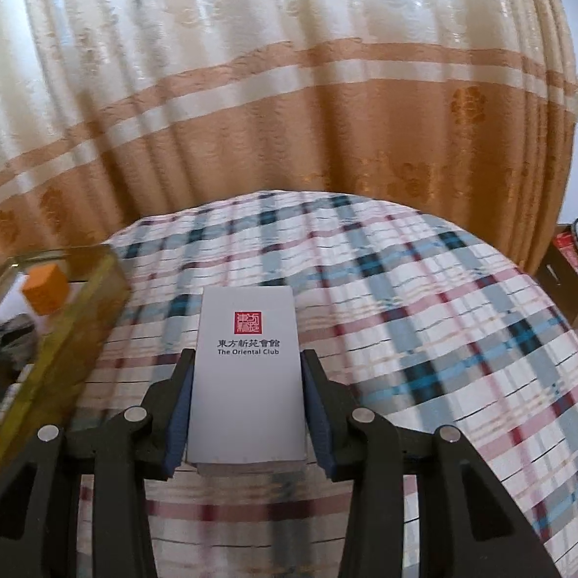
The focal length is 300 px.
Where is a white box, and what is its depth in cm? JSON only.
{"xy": [247, 420], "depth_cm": 9.3}
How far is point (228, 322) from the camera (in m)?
0.120
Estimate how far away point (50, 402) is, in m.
0.165
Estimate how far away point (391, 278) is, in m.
0.208
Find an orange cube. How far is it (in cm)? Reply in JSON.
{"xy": [46, 288], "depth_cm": 25.2}
